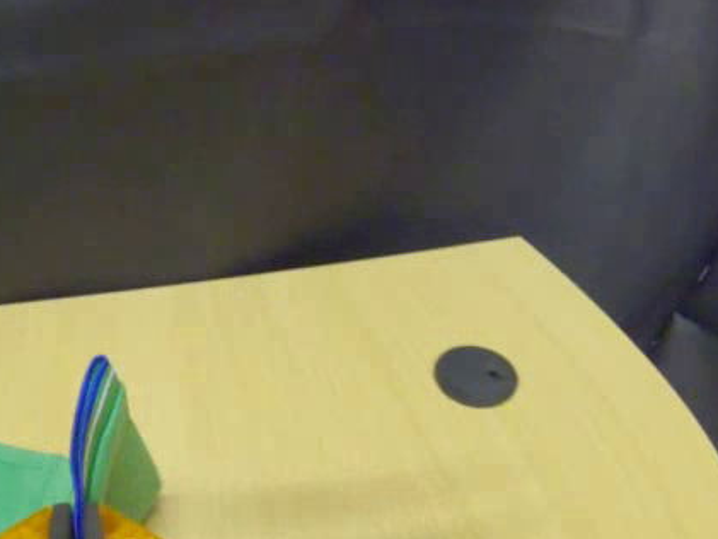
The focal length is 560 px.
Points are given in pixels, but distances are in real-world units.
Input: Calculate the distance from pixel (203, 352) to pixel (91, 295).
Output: About 10.7 centimeters
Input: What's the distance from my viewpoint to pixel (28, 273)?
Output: About 32.6 centimeters
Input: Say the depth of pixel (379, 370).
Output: About 32.5 centimeters
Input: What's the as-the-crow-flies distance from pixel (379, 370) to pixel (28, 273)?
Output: About 24.9 centimeters
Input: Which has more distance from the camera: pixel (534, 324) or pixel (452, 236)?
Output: Pixel (452, 236)
